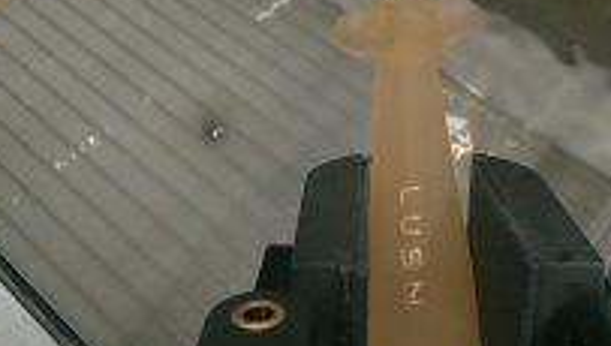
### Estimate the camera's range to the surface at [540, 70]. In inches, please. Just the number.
8.1

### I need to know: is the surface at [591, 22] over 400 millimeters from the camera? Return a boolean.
False

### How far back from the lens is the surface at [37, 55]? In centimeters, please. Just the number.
25.2

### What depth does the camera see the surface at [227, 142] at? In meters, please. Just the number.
0.227

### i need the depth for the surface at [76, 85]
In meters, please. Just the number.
0.243

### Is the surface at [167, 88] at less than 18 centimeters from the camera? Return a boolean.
False

